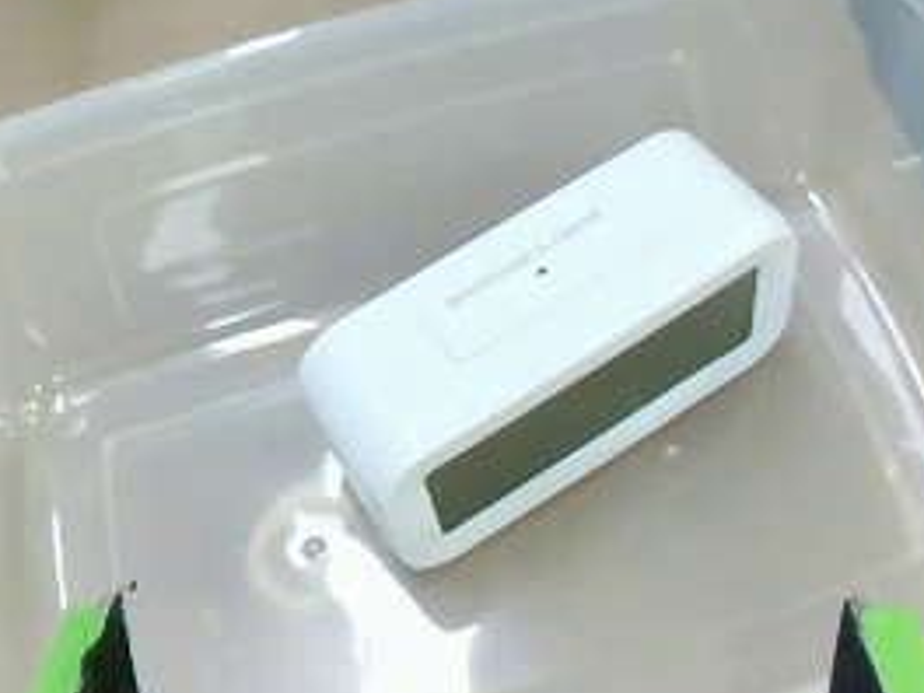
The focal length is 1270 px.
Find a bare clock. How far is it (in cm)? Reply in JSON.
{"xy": [554, 337], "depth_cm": 32.0}
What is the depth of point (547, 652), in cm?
34.7
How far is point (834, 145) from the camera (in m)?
0.396
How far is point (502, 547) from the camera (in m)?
0.366
